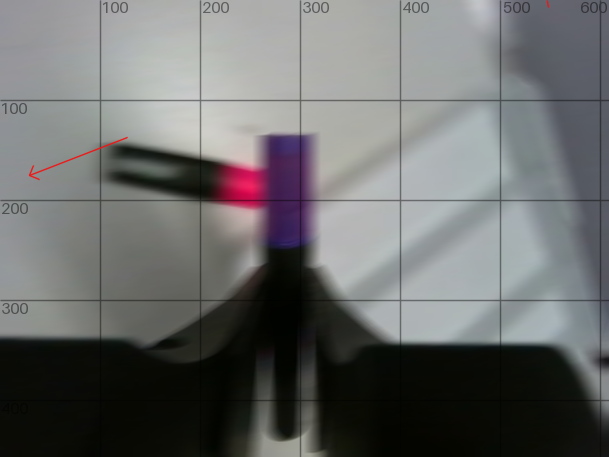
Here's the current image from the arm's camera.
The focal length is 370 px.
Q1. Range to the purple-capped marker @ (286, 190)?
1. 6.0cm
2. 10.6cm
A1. 2.

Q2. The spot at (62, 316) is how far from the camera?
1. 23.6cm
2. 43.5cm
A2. 1.

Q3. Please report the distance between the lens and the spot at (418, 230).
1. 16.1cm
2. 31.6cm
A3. 2.

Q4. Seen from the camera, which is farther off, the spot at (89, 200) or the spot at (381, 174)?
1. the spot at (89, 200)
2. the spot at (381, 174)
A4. 2.

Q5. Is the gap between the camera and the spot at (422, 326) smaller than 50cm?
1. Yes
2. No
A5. 1.

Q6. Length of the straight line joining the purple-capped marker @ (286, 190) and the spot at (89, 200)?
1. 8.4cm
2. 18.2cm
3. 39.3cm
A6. 2.

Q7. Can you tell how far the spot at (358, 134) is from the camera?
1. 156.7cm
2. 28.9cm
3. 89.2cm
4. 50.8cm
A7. 2.

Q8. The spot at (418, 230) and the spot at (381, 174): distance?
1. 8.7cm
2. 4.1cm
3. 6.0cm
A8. 3.

